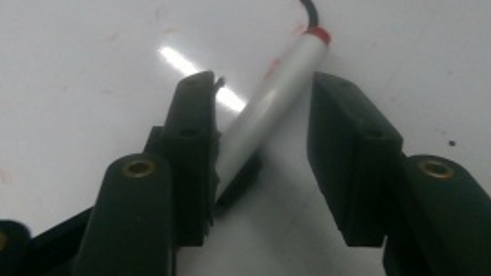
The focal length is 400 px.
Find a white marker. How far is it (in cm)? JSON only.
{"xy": [287, 81], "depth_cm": 13.1}
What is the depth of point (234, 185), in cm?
12.1
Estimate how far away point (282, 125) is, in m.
0.131
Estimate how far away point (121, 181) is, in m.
0.067
